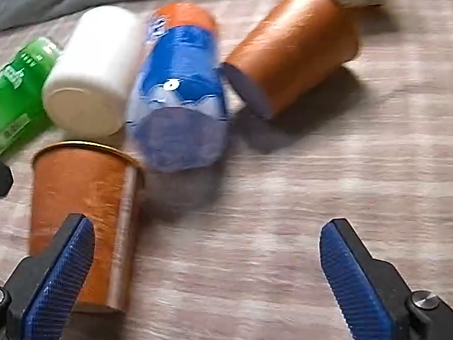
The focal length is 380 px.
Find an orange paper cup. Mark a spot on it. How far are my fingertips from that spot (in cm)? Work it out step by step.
Where the fingertips would meet: pixel (207, 228), depth: about 12.9 cm
Orange paper cup: pixel (305, 39), depth: about 23.9 cm
Forward = object depth - fingertip depth = 23.9 - 12.9 = 11.0 cm
Right of the fingertips: about 6.5 cm
Down from the fingertips: about -9.2 cm
Total distance = sqrt(forward^2 + right^2 + down^2) = sqrt(11.0^2 + 6.5^2 + (-9.2)^2) = 15.7 cm
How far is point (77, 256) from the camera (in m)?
0.098
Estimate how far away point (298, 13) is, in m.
0.244
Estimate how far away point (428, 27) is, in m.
0.291
